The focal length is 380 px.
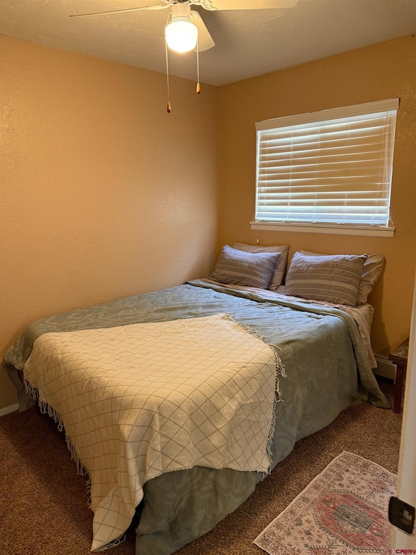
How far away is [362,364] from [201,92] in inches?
104

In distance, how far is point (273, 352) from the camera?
6.39 feet

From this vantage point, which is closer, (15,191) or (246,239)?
(15,191)

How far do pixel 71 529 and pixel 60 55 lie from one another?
2779 millimetres

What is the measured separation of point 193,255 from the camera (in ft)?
12.0

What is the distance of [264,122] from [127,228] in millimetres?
1492

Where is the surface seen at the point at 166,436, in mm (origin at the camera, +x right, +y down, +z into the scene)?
(-159, 612, 1480)

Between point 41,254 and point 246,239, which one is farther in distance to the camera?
point 246,239

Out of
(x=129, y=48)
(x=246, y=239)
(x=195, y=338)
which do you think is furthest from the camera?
(x=246, y=239)

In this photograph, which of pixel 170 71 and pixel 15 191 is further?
pixel 170 71

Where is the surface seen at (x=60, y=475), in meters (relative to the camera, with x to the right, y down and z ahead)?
(-0.77, 1.04, 2.02)

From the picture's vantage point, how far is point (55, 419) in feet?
7.04

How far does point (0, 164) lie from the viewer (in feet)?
7.97

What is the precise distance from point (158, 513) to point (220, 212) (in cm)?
285

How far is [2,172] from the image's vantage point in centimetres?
244

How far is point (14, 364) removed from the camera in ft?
7.86

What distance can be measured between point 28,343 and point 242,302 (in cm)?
145

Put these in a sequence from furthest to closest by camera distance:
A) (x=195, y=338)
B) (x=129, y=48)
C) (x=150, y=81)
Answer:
(x=150, y=81), (x=129, y=48), (x=195, y=338)

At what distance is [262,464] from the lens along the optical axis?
1.80 m

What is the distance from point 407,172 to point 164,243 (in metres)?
1.96

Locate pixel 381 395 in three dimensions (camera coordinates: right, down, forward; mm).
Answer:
(1164, 788, 2568)

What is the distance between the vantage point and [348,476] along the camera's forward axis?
195 centimetres

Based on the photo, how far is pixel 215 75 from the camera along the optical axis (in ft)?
10.7
